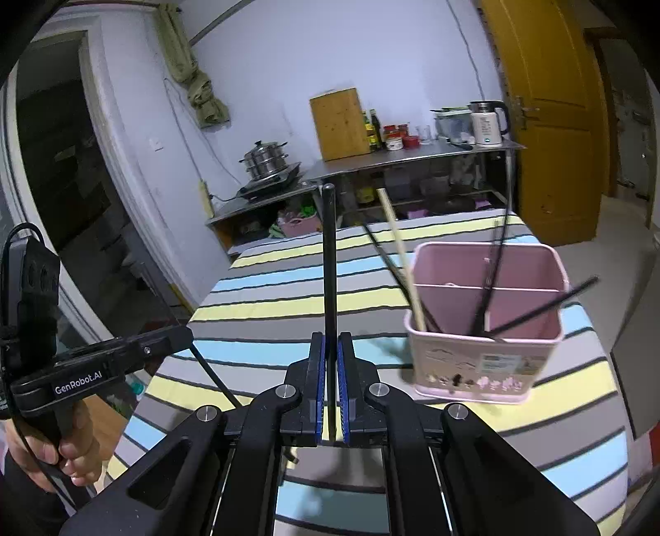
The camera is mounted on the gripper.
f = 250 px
Comparing the spot at pixel x=383, y=106 and the pink divided holder near x=487, y=330, the more distant object is the spot at pixel x=383, y=106.
The actual distance between the spot at pixel x=409, y=400 and the pink divided holder near x=487, y=330 is close to 153 mm.
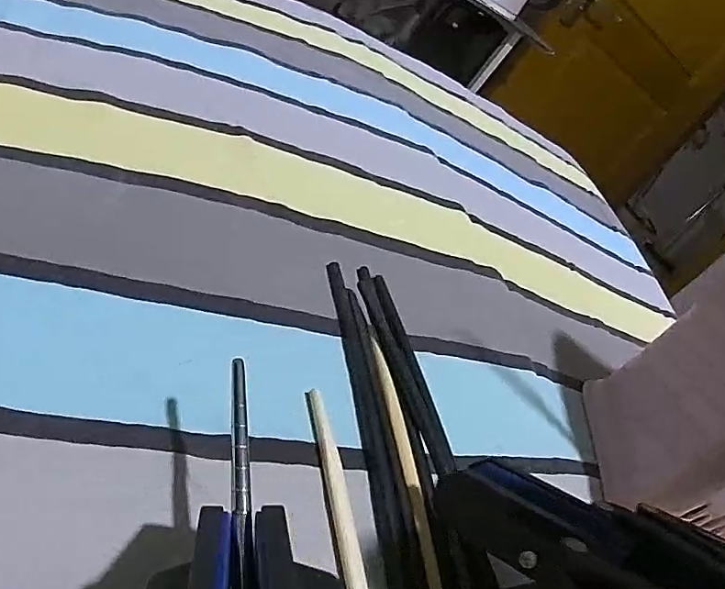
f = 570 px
Comparing the pink utensil caddy near x=703, y=412 and the thin metal chopstick near x=238, y=431, the more distant object is the pink utensil caddy.
The actual distance between the spot at pixel x=649, y=294 and the pink utensil caddy near x=703, y=412 is close to 298 mm.
